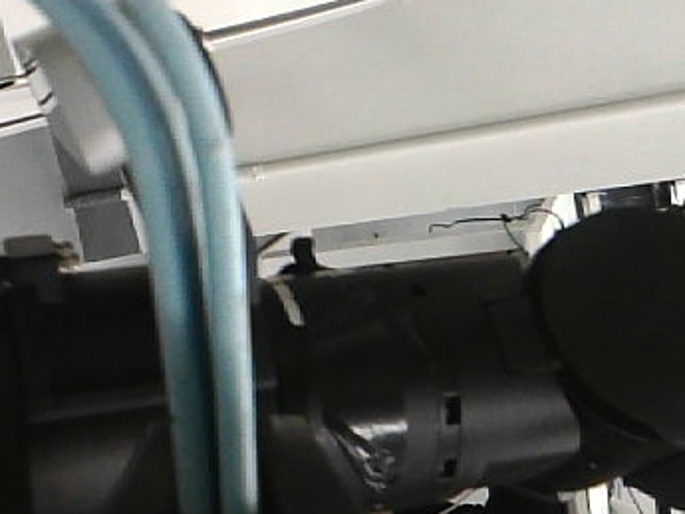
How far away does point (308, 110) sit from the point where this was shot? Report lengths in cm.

143.2 cm

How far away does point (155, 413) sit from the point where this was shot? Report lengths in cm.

20.3 cm

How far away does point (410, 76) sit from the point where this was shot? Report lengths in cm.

137.6 cm

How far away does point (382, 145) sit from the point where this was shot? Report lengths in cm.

142.7 cm

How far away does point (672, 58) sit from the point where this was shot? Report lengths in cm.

128.7 cm

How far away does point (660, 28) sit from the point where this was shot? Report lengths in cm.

127.6 cm

